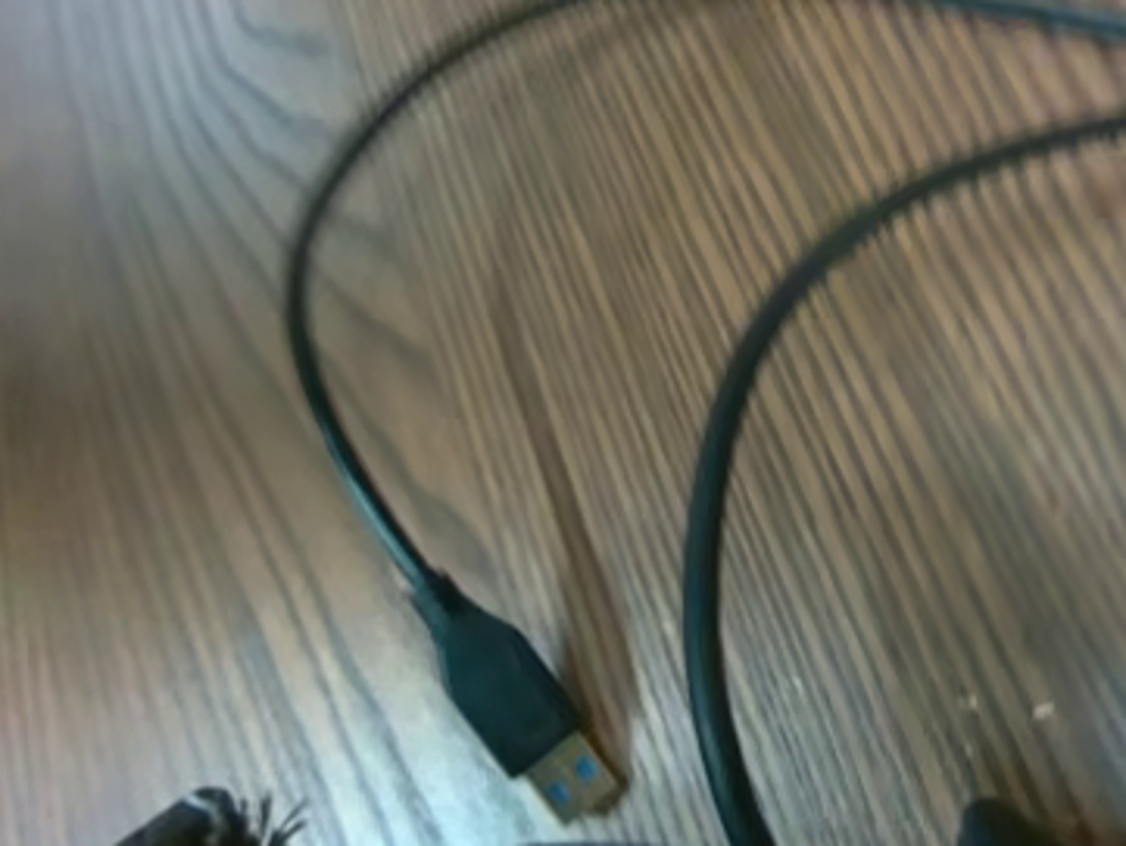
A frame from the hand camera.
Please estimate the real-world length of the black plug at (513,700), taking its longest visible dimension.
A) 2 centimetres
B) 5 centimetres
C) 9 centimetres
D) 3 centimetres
B
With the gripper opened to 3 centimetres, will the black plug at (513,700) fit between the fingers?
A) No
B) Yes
B
